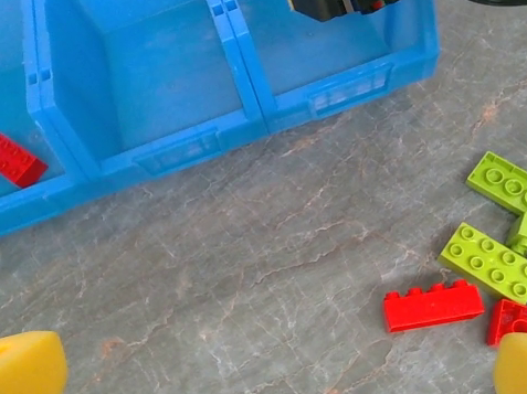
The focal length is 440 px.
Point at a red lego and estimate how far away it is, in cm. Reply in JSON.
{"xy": [419, 309], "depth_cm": 29.5}
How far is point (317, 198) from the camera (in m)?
0.375
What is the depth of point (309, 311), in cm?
33.7
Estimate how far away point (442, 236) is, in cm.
34.4
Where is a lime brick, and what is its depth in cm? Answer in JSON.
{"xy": [471, 254], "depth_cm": 31.7}
